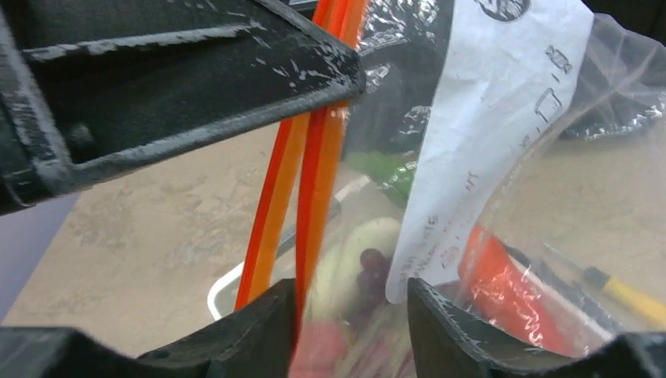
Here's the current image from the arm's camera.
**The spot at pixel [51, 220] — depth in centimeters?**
about 58.5 centimeters

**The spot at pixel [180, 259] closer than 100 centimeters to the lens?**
yes

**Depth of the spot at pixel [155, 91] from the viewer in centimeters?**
about 9.2 centimeters

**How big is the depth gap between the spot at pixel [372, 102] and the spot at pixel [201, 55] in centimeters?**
about 2.7 centimeters

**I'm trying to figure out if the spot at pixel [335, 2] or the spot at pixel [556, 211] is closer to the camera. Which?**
the spot at pixel [335, 2]

